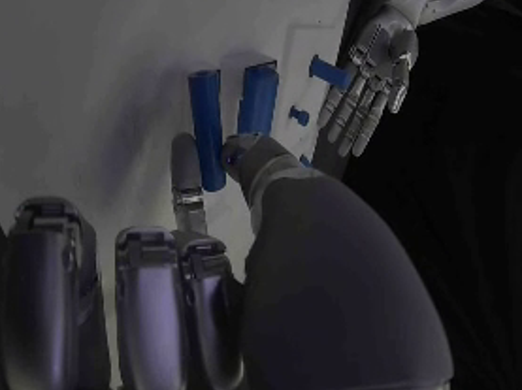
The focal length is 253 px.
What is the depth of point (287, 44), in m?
0.207
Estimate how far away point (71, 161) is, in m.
0.101
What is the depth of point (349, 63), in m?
0.333
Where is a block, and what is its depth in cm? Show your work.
Pixel: (259, 97)
Edge pixels: (242, 96), (276, 101)
Span in pixels = √((276 - 242)² + (101 - 96)²) = 34 px
Actual span ≈ 2.3 cm
Depth = focal length × actual span / span in pixels = 253 × 2.3 / 34 = 17.1 cm
